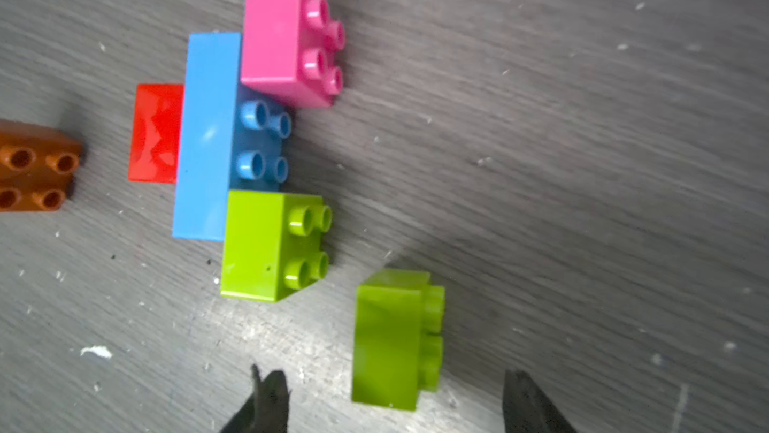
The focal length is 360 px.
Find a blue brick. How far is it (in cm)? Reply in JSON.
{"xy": [236, 124], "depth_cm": 11.3}
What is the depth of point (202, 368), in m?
0.15
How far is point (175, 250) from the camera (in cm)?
15.2
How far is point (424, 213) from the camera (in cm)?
13.2
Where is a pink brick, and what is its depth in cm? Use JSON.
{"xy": [293, 38], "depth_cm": 11.1}
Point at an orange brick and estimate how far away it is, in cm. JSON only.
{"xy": [12, 162], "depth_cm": 13.9}
